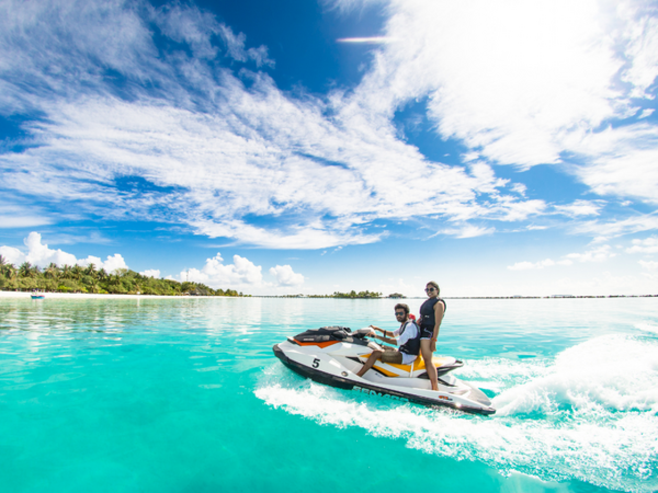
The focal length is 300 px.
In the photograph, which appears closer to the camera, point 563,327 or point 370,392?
point 370,392

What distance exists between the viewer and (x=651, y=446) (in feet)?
13.1

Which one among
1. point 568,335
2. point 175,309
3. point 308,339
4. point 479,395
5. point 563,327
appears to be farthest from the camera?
point 175,309

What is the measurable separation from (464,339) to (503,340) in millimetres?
1586

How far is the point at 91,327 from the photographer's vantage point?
1540cm

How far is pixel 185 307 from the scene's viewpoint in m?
38.5

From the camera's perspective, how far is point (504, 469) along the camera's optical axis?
3672 millimetres

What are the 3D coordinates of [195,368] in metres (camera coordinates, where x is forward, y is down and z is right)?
(8.02, 3.29, -3.61)

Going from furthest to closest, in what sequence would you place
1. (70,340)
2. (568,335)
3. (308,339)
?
(568,335), (70,340), (308,339)

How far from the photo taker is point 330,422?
484 cm

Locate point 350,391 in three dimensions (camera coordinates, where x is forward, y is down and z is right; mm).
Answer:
(6074, 2968, 446)

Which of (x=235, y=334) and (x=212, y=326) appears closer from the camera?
(x=235, y=334)

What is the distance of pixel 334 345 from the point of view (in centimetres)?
666

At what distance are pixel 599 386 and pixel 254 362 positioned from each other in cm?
802

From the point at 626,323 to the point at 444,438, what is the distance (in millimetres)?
24682

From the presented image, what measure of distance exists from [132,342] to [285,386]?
8548 millimetres

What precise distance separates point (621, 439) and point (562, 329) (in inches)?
629

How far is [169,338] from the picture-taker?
41.9ft

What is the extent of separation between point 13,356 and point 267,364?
745 cm

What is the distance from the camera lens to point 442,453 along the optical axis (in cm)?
400

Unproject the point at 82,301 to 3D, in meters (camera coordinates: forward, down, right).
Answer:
(44.97, 8.36, -37.29)

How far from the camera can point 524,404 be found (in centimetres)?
530

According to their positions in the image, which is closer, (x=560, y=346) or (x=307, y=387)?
(x=307, y=387)
